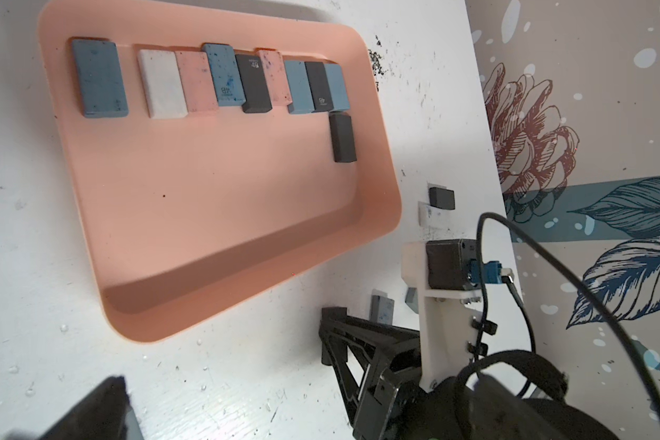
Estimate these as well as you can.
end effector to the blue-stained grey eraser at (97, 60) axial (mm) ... 171
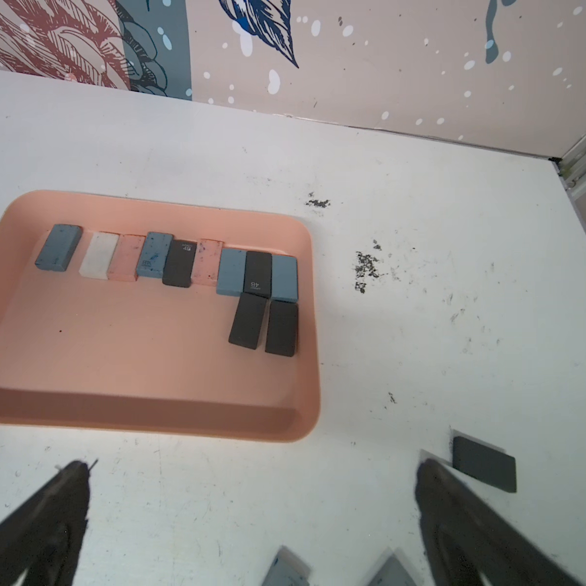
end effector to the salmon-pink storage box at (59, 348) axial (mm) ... 159
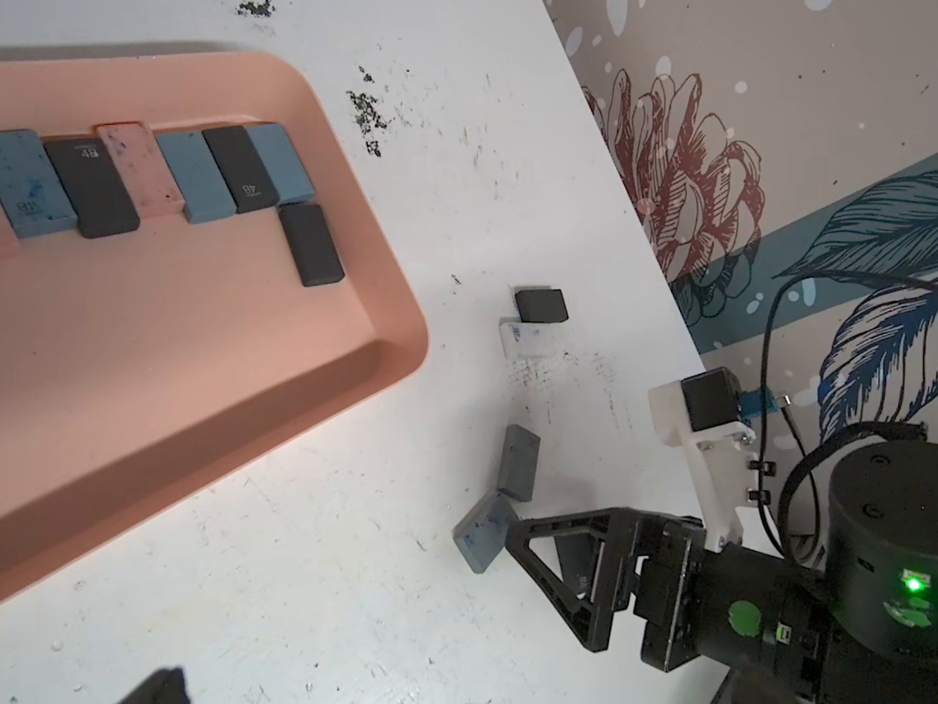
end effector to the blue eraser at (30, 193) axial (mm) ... 195
